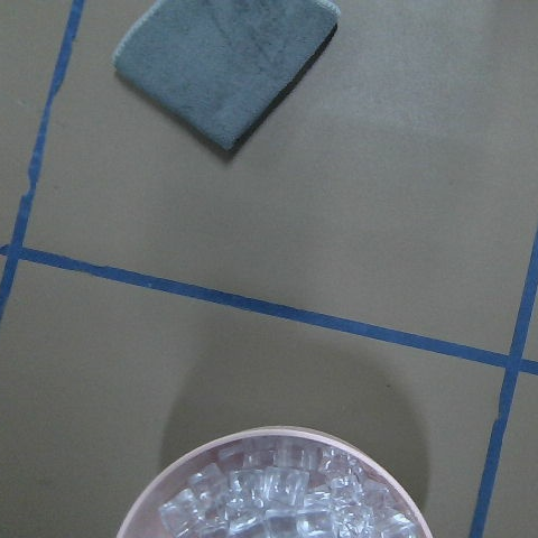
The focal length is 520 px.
Is the gripper opening of 3 inches too narrow to fit around the ice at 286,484?
1: Yes
2: No
Answer: 2
is the ice left or right of the pink bowl at 182,467 in this picture?
1: right
2: left
Answer: 1
